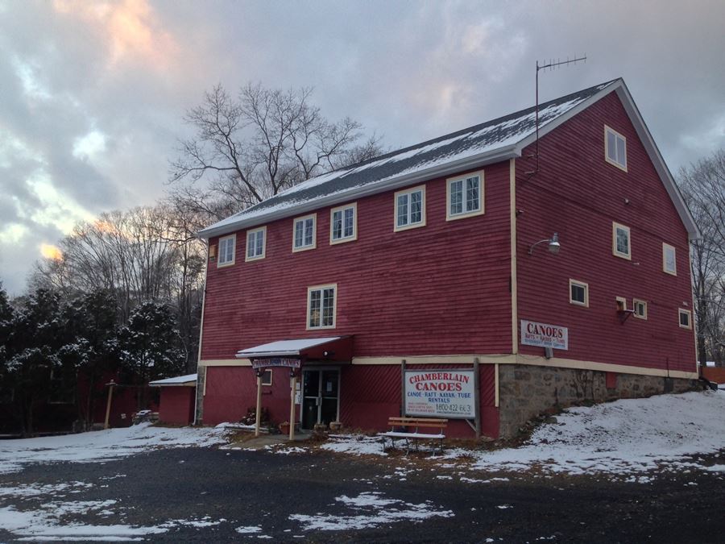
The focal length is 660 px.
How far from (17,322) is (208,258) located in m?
8.81

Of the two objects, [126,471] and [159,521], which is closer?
[159,521]

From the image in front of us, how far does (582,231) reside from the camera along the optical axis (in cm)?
1817

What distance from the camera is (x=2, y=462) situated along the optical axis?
16.7m

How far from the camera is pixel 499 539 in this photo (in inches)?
292

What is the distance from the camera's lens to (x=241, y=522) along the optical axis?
853cm

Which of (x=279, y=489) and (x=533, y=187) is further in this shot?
(x=533, y=187)

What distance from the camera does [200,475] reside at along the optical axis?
13039mm

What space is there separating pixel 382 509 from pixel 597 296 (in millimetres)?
11419

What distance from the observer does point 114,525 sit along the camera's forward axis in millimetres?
8539

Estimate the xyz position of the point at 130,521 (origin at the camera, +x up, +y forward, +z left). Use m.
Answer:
(-3.32, 8.73, 3.08)

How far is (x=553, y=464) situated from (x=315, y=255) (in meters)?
10.4

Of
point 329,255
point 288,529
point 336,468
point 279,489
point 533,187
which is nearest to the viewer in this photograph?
point 288,529

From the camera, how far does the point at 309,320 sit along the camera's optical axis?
20234mm

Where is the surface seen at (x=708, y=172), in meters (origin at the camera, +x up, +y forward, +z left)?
(5.58, 36.69, -19.32)

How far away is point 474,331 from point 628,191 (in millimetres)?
8168

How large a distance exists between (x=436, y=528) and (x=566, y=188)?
12248 millimetres

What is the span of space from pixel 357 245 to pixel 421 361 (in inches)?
170

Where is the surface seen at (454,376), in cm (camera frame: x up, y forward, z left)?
(-255, 1599, -225)

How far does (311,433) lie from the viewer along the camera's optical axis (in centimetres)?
1816

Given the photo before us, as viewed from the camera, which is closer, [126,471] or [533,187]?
[126,471]

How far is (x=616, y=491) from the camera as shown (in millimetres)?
10016

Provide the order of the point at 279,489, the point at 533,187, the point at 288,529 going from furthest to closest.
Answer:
the point at 533,187 → the point at 279,489 → the point at 288,529
